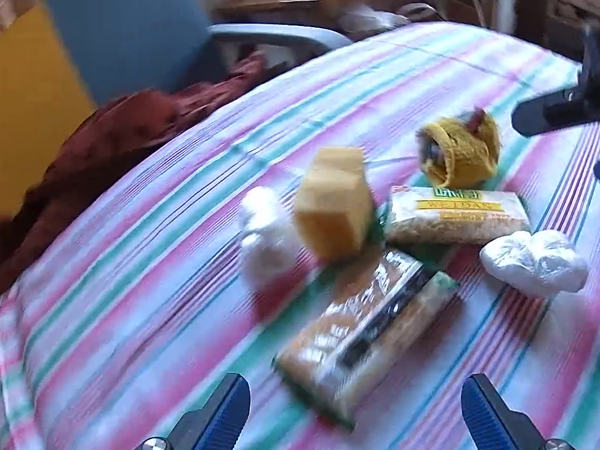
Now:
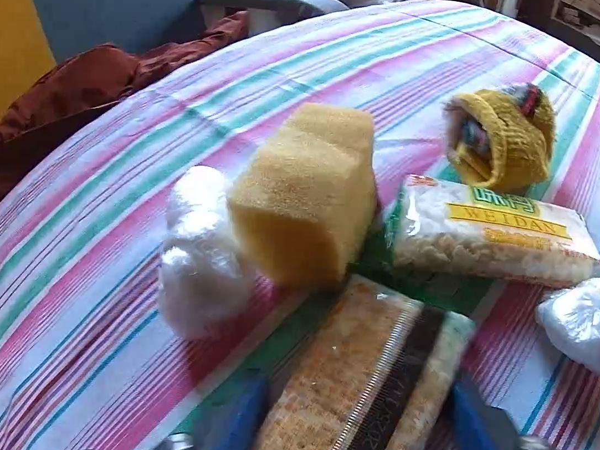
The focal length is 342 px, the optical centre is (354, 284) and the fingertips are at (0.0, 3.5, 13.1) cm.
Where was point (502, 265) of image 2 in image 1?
[453, 233]
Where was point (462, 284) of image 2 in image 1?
[431, 247]
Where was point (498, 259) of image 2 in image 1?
[450, 229]
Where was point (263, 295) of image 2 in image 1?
[305, 263]
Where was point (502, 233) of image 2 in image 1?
[452, 213]
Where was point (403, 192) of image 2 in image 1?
[389, 197]
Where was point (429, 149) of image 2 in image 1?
[409, 164]
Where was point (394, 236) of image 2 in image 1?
[384, 223]
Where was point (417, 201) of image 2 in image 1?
[397, 201]
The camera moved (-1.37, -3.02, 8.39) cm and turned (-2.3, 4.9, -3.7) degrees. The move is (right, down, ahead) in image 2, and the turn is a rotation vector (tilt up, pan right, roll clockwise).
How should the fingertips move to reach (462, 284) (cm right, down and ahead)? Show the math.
Same point in image 1: (431, 247)
Lens distortion: small
Without the rotation = (431, 247) rotated by (2.3, -4.9, 3.7) degrees = (404, 238)
Parallax in x = 404 − 462 = -58 px
Pixels from centre = 404 − 354 = 50 px
Depth = (focal length × move right − pixels from centre × move ahead) ÷ parallax = (342 × (-1.37) − 50 × 8.39) ÷ (-58) = (-468.54 − 419.5) ÷ (-58) = -888.04 ÷ (-58) = 15.3 cm
Right of the camera ≈ 5.0 cm
Down from the camera ≈ 0.0 cm
Offset = (right, down, depth) − fingertips = (5.0, 0.0, 15.3) − (0.0, 3.5, 13.1) = (5.0, -3.5, 2.2) cm
Between the fingers? no
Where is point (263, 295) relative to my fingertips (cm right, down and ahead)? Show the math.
Same point in image 1: (305, 263)
Lens distortion: small
Without the rotation = (305, 263) rotated by (2.3, -4.9, 3.7) degrees = (276, 245)
Parallax in y = 245 − 295 = -50 px
Pixels from centre = 245 − 284 = -39 px
Depth = (focal length × move down − pixels from centre × move ahead) ÷ parallax = (342 × (-3.02) − (-39) × 8.39) ÷ (-50) = (-1032.84 − (-327.21)) ÷ (-50) = -705.63 ÷ (-50) = 14.1 cm
Right of the camera = (x − centre x) × depth ÷ focal length = (263 − 354) × 14.1 ÷ 342 = -3.8 cm
Down from the camera = (y − centre y) × depth ÷ focal length = (295 − 284) × 14.1 ÷ 342 = 0.5 cm
Offset = (right, down, depth) − fingertips = (-3.8, 0.5, 14.1) − (0.0, 3.5, 13.1) = (-3.8, -3.0, 1.0) cm
Between the fingers? no
